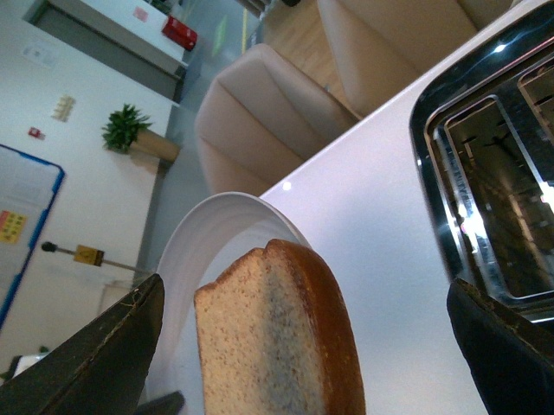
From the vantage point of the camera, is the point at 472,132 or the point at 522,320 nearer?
the point at 522,320

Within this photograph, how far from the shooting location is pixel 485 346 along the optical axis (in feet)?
0.276

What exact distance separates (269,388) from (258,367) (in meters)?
0.011

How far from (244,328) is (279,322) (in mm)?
31

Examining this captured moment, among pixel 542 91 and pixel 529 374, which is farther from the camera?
pixel 542 91

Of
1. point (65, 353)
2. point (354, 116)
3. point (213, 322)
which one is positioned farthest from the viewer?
point (354, 116)

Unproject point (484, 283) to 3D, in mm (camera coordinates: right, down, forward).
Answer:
(123, 43, 203)

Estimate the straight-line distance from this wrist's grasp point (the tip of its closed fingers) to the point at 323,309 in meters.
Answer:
0.037

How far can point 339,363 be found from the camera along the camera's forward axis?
0.401 feet

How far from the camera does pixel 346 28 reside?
642 mm

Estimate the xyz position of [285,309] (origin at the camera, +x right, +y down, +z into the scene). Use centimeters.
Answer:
(0.3, 4.0, 14.2)

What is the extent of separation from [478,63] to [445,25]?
0.491 meters

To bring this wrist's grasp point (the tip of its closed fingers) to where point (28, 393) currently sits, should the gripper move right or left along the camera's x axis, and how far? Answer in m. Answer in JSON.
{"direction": "left", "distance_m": 0.051}

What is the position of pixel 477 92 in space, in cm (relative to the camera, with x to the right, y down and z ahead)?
(14.6, -8.7, 24.9)

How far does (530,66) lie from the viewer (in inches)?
8.93

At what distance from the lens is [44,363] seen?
6.6 centimetres

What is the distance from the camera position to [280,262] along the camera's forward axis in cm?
15.0

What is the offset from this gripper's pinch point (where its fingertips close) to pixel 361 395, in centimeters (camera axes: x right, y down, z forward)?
(2.3, 4.4, 2.3)

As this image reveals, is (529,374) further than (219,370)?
No

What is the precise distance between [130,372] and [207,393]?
131 mm

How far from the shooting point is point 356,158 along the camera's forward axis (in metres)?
0.624

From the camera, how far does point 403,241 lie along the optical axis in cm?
47.9

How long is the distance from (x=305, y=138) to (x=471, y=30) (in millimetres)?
415

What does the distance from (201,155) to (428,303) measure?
2.374 feet

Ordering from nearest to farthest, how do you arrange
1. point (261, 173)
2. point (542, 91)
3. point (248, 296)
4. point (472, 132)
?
point (248, 296) → point (542, 91) → point (472, 132) → point (261, 173)

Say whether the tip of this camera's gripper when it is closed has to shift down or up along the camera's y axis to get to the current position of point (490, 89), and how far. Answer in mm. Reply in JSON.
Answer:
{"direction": "up", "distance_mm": 109}

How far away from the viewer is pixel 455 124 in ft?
0.865
